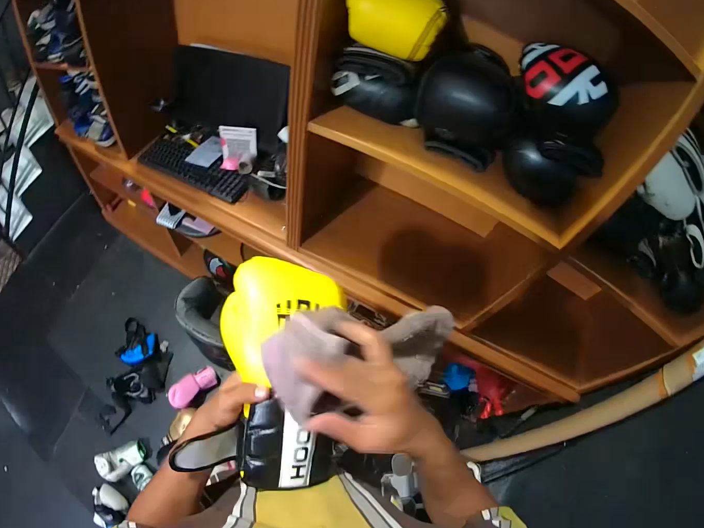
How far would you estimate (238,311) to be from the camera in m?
0.34

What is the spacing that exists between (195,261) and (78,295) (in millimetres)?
869

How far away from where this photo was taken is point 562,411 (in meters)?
0.85

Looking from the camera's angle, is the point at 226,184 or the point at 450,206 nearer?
the point at 226,184

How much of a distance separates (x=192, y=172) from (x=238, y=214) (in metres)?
0.22

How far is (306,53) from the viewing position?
384 millimetres

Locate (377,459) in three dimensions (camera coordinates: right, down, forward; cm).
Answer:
(5.5, 38.0, 53.5)

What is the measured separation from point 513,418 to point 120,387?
5.763 feet

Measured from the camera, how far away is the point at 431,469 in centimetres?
28.5

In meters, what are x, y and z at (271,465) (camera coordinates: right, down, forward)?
(-0.089, 0.234, 0.308)

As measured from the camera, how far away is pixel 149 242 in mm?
1547

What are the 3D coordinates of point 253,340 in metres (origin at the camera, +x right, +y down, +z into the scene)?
(-0.107, 0.084, 0.331)

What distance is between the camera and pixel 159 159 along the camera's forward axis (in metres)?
0.87

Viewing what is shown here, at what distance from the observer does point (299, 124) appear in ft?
1.63

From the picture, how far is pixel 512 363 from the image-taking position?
0.75m

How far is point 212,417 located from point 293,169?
443 mm

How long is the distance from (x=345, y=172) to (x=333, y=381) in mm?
809

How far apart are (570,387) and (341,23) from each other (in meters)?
1.09

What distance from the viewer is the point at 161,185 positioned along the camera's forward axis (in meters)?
0.88
